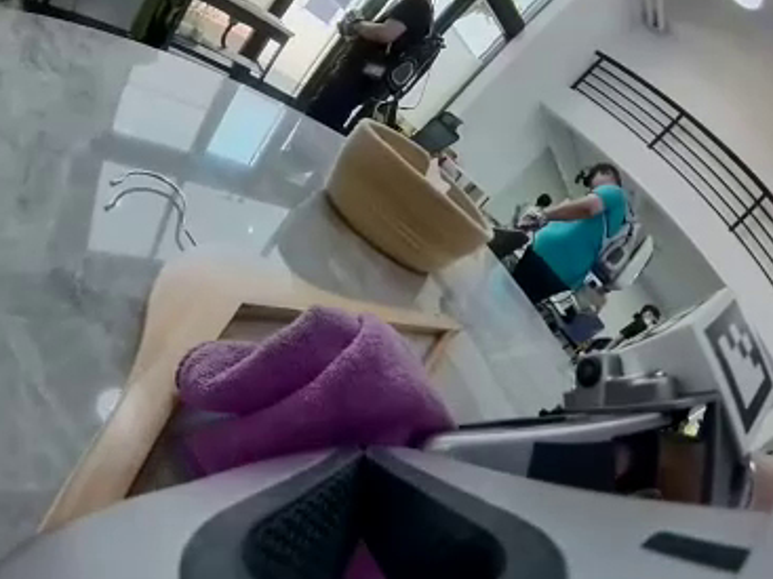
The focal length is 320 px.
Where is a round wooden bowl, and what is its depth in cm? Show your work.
Pixel: (380, 188)
Endpoints: (366, 239), (426, 180)
Size in the image = √((426 − 366)² + (239 − 180)²) = 84 px
Real size ≈ 8.6 cm
Distance = focal length × real size ÷ size in the image = 320 × 8.6 ÷ 84 = 32.8 cm
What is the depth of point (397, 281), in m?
0.323
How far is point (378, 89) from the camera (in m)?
1.566
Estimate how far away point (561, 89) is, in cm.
379.6
